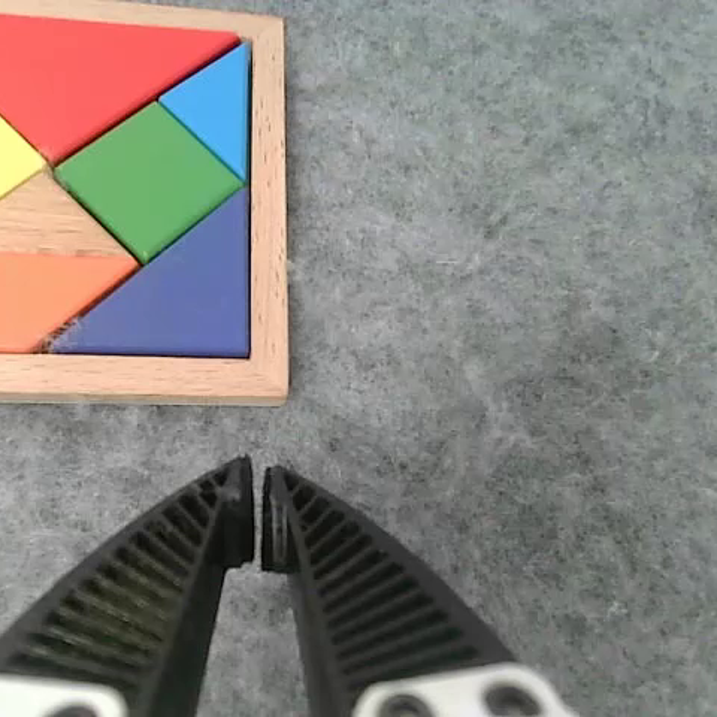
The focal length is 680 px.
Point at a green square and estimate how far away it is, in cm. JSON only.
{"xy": [148, 179], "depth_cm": 18.3}
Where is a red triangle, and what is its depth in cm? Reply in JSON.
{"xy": [61, 78], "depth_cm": 18.8}
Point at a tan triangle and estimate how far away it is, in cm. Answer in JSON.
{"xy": [35, 220], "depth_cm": 17.5}
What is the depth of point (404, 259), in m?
0.182
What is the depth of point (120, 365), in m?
0.163
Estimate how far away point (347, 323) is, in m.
0.174
